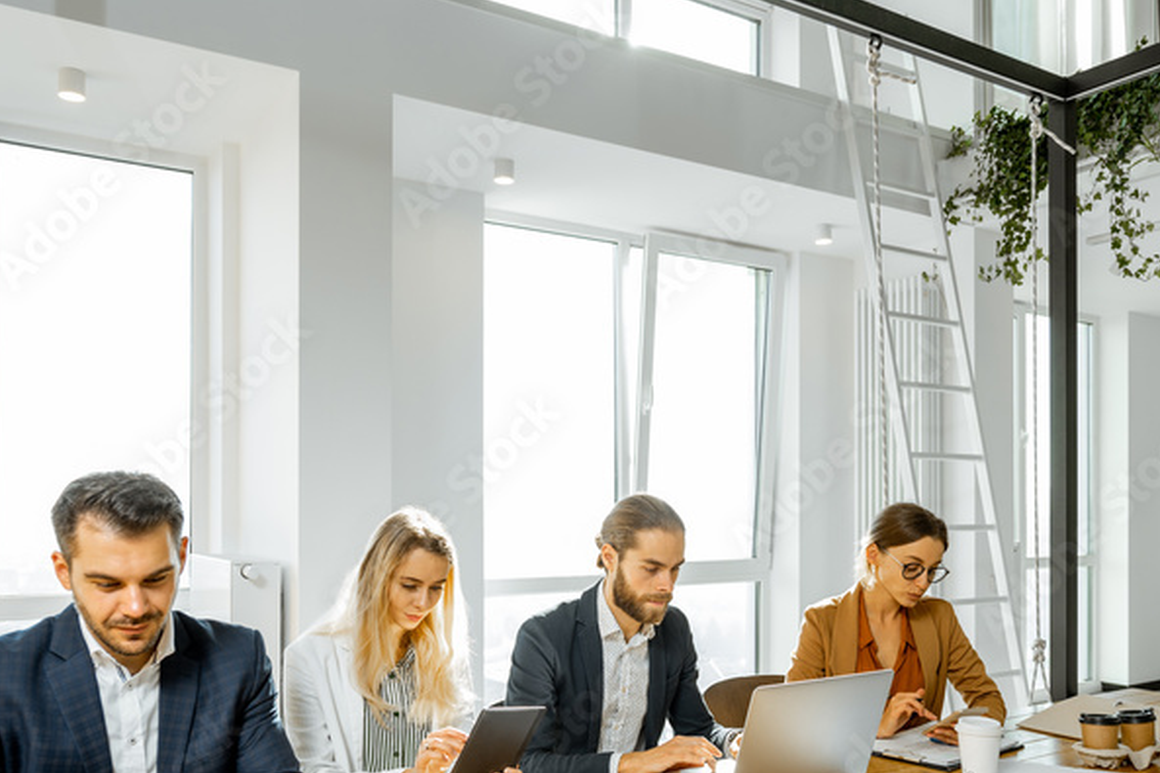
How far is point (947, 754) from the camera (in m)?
2.449
